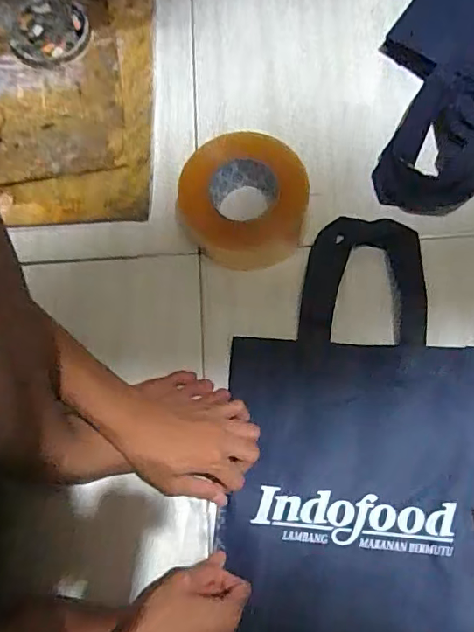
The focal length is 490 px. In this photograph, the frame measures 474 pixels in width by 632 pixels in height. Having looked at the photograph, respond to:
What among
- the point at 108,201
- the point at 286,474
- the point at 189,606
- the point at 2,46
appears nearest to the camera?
the point at 189,606

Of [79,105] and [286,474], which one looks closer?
[286,474]

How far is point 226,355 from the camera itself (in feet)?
1.853

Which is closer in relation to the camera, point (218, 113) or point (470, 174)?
point (470, 174)

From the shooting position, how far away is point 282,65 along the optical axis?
0.714 meters

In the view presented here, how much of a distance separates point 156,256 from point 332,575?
41.9 centimetres

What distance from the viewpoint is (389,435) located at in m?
0.507

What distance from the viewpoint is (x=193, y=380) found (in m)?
0.562

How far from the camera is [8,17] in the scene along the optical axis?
78.2cm

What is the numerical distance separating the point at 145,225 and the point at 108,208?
54 mm

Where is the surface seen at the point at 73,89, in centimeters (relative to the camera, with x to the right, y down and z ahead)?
(-18.8, -26.5, 73.5)

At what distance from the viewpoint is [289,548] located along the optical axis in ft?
1.572

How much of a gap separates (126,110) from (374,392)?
0.477m

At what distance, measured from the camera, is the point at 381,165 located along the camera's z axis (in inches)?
24.06

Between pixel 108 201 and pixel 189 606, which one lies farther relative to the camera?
pixel 108 201

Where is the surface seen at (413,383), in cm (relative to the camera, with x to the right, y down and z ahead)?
(20.4, 8.2, 52.4)

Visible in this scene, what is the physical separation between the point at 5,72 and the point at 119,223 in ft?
0.851

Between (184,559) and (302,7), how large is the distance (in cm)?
71.7

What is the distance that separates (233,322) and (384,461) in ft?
0.764

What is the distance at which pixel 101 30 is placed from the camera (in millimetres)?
777

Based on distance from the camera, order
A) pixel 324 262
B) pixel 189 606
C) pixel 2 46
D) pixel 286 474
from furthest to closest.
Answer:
pixel 2 46, pixel 324 262, pixel 286 474, pixel 189 606

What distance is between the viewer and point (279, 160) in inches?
23.43

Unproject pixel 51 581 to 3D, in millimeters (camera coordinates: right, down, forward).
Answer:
(-182, 276, 493)
